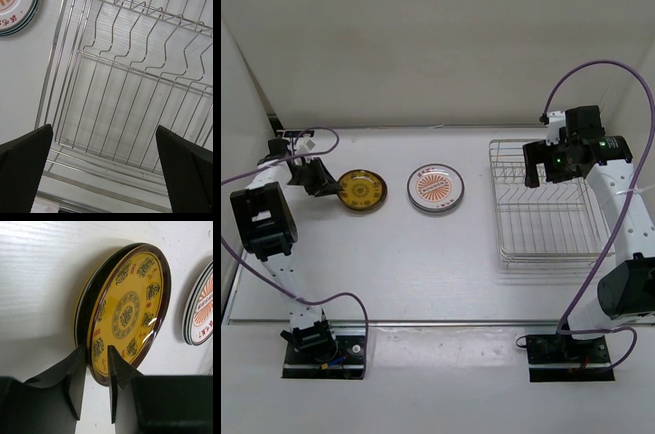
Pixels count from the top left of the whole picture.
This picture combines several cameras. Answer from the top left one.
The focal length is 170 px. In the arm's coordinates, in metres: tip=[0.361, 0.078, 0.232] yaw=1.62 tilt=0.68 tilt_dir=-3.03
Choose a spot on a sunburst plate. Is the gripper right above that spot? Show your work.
Sunburst plate: pixel (0, 13)
Spot straight below the gripper: (113, 95)
Offset right in the image ≈ -0.216 m
Offset up in the image ≈ 0.155 m
Image right, in the arm's axes = (cos(yaw), sin(yaw)) = (cos(1.62), sin(1.62)) = (-0.049, 0.999)
Image up, in the arm's axes = (-sin(yaw), cos(yaw)) = (-0.999, -0.049)
Move = offset right × image right + offset up × image up = -0.216 × (-0.049, 0.999) + 0.155 × (-0.999, -0.049) = (-0.144, -0.223) m
Goal = tip + move = (0.361, 0.078) + (-0.144, -0.223) = (0.217, -0.145) m
Length of the move = √((-0.144)² + (-0.223)²) = 0.265 m
Lined up (within 0.02 m)? 0.265 ≥ 0.02, so no
